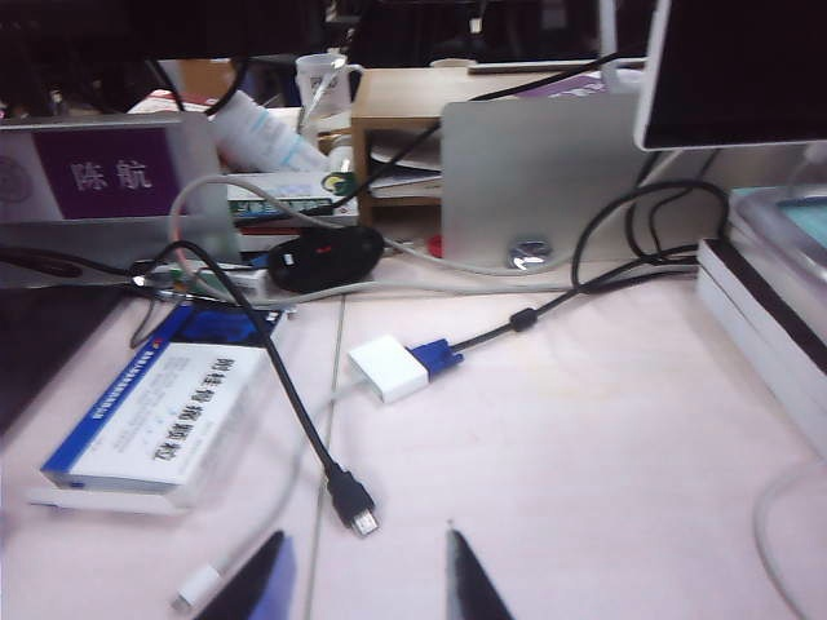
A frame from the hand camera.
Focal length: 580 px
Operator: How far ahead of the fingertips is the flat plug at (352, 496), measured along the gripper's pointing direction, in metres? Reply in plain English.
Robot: Projected onto the approach axis, the distance from the fingertips to the flat plug at (352, 496) comes to 0.188 m.
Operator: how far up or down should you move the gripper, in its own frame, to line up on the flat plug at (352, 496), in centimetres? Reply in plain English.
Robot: The gripper's vertical error to the flat plug at (352, 496), expressed in its own frame, is 18.7 cm down.
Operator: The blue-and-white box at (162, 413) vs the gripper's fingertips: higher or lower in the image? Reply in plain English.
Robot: The blue-and-white box at (162, 413) is higher in the image.
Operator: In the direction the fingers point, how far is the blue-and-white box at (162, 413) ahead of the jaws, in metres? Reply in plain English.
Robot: The gripper's remaining advance to be level with the blue-and-white box at (162, 413) is 0.252 m.
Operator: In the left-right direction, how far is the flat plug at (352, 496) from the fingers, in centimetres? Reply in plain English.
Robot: I need to move sideways to line up with the flat plug at (352, 496), and the move is 3.6 cm left.
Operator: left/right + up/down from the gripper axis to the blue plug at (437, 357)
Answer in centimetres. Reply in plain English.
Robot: Aligning the claw with the blue plug at (437, 357) in the gripper's own frame takes 1.6 cm right and 17.4 cm down.
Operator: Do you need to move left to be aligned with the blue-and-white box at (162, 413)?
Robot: yes
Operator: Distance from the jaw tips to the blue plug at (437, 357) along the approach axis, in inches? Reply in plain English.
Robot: To be level with the blue plug at (437, 357), the gripper must still advance 12.6 in.
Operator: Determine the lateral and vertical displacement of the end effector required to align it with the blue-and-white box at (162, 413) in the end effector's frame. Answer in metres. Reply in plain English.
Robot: The alignment correction needed for the blue-and-white box at (162, 413) in the gripper frame is 0.172 m left and 0.177 m down.
